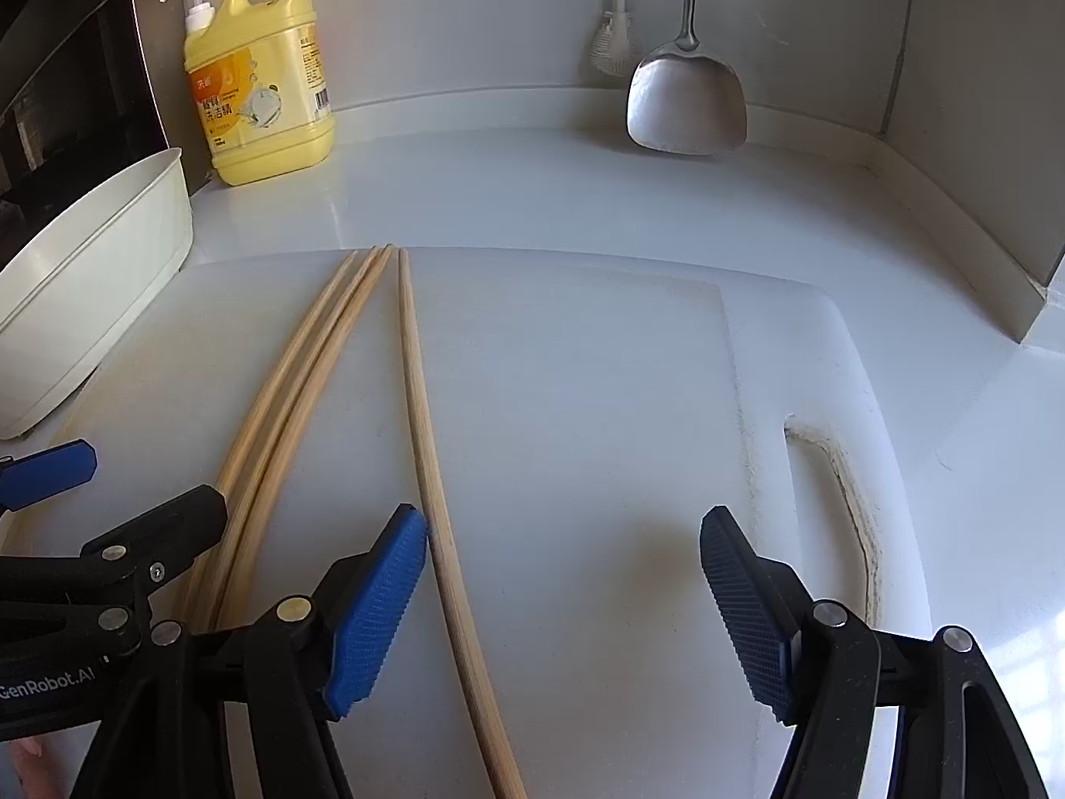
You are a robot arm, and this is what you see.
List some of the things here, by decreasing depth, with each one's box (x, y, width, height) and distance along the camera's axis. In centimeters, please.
blue plastic comb: [324, 505, 103, 213]; 8.7 cm
blue plastic comb: [700, 506, 99, 219]; 7.4 cm

